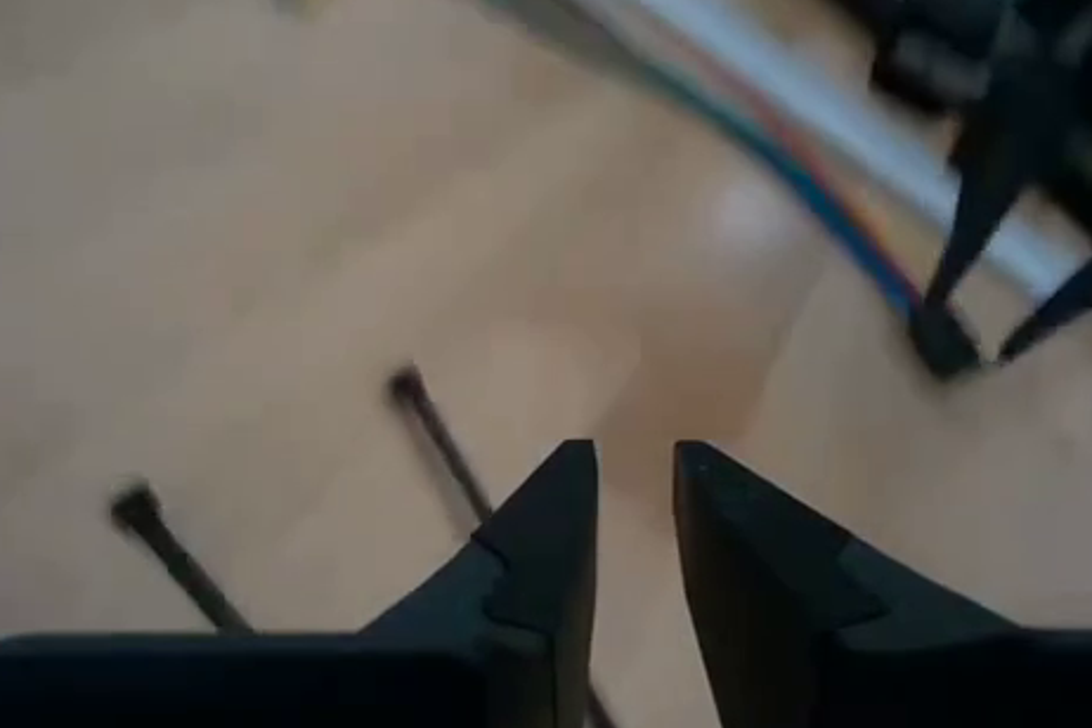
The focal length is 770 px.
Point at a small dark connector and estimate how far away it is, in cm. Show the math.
Location: (946, 346)
Endpoints: (919, 306), (961, 372)
Span in pixels = √((961 - 919)² + (372 - 306)²) = 78 px
Real span ≈ 3.7 cm
Depth = focal length × real span / span in pixels = 770 × 3.7 / 78 = 36.5 cm
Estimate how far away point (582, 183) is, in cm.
29.7
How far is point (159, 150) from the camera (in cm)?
20.5
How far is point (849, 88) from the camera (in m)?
0.495
